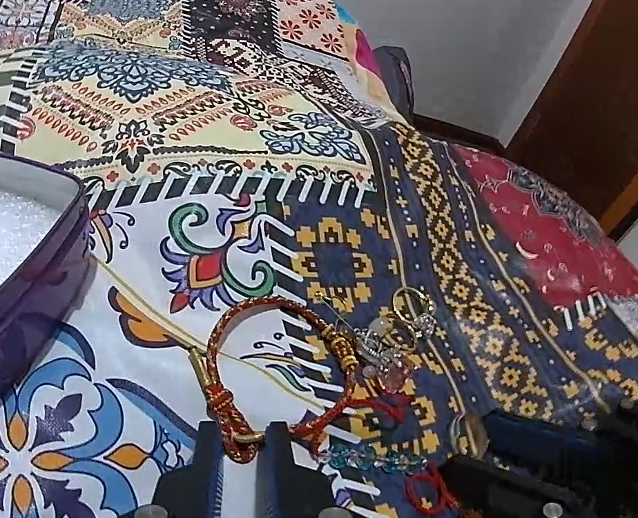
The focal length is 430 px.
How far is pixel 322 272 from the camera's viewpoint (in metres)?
0.182

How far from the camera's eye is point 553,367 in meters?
0.178

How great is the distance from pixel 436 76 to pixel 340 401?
1.916 m

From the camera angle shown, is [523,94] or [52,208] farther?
[523,94]

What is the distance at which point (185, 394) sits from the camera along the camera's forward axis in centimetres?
11.8

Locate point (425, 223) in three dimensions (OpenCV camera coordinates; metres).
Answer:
(0.058, -0.020, 0.225)

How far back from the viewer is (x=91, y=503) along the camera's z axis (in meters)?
0.083

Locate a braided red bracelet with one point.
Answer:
(245, 383)

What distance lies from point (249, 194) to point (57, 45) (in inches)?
7.04

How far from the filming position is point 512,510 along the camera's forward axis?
0.374ft

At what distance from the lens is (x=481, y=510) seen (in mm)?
124

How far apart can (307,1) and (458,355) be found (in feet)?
2.256

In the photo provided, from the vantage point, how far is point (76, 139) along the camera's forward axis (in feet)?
0.528

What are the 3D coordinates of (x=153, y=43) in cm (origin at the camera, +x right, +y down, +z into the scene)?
(-19.3, -28.5, 46.2)

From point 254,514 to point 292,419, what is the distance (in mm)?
34

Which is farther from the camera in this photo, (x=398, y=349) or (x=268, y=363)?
(x=398, y=349)

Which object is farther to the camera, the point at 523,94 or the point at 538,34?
the point at 523,94

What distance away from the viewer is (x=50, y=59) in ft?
0.610
